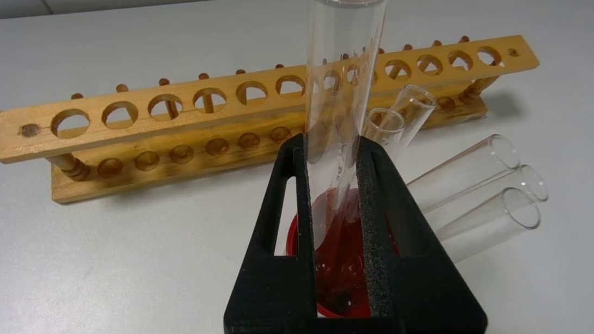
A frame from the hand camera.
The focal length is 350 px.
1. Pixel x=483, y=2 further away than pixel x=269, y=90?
Yes
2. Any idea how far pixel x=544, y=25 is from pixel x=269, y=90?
Approximately 16.5 inches.
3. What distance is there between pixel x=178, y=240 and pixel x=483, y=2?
Roughly 18.6 inches.
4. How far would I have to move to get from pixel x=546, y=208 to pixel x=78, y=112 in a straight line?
Around 16.0 inches.
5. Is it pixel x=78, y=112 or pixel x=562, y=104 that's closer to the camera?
pixel x=78, y=112
